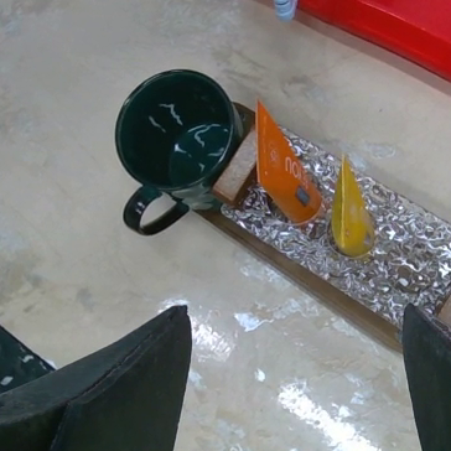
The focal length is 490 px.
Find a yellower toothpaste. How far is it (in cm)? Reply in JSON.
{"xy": [350, 211], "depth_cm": 25.6}
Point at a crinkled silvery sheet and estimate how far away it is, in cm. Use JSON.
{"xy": [414, 257], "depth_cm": 31.9}
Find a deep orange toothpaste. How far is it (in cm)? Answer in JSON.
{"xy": [284, 182], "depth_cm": 27.6}
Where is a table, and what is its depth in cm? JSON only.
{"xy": [30, 263], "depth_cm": 47.3}
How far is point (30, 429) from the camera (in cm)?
6.1
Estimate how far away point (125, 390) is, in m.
0.092
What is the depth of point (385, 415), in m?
0.399
